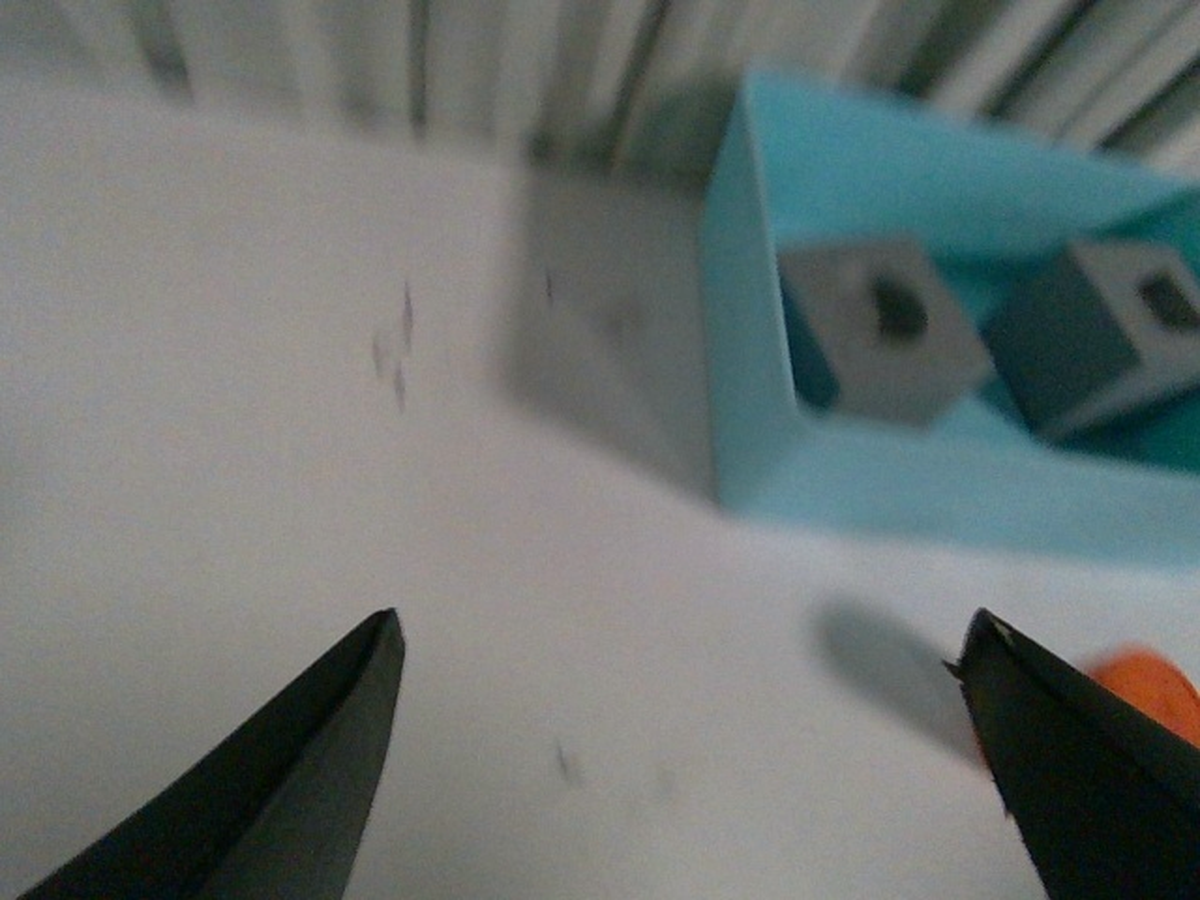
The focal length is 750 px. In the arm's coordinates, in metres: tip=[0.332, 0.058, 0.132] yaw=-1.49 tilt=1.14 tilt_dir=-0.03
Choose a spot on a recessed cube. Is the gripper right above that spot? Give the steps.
Recessed cube: at (885, 345)
Spot straight below the gripper: (472, 844)
Offset right in the image ≈ 0.168 m
Offset up in the image ≈ 0.214 m
Image right, in the arm's axes = (cos(yaw), sin(yaw)) = (cos(-1.49), sin(-1.49)) = (0.081, -0.997)
Image up, in the arm's axes = (-sin(yaw), cos(yaw)) = (0.997, 0.081)
Move = offset right * image right + offset up * image up = 0.168 * (0.081, -0.997) + 0.214 * (0.997, 0.081) = (0.227, -0.150) m
Target = tip + move = (0.332, 0.058) + (0.227, -0.150) = (0.559, -0.092) m
Length of the move = sqrt(0.227^2 + (-0.150)^2) = 0.272 m
Lined up (within 0.02 m)? 0.272 >= 0.02, so no
